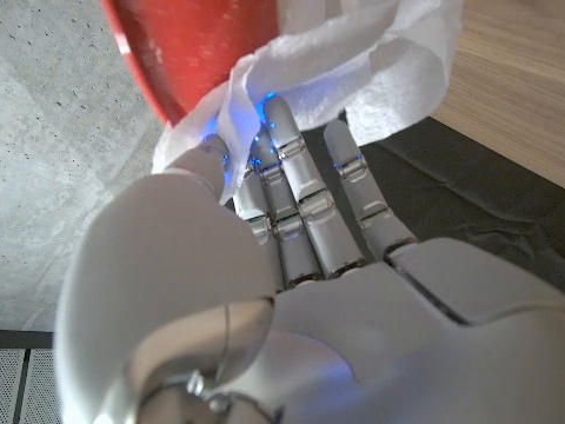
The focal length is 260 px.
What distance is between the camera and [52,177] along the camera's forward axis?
2.581ft

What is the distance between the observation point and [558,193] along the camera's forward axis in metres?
0.37

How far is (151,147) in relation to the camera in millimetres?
890

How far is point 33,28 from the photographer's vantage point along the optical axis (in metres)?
0.59

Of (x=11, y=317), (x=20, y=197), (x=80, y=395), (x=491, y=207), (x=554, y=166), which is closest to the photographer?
(x=80, y=395)

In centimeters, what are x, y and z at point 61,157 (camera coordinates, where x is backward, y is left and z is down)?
(-76.9, 68.5, -15.6)

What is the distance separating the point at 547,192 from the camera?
374 millimetres

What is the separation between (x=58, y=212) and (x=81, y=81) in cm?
43.3

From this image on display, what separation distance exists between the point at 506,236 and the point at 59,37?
3.240 feet

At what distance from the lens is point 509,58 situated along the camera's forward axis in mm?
291

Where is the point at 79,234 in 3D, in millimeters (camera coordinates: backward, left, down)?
(-944, 775, 81)

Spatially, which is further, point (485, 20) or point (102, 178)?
point (102, 178)

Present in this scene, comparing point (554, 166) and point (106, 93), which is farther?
point (106, 93)

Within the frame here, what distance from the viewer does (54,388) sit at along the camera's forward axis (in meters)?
1.03

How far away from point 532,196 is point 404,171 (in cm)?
17.1

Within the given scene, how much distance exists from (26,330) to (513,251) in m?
1.66

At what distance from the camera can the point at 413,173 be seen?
481 millimetres
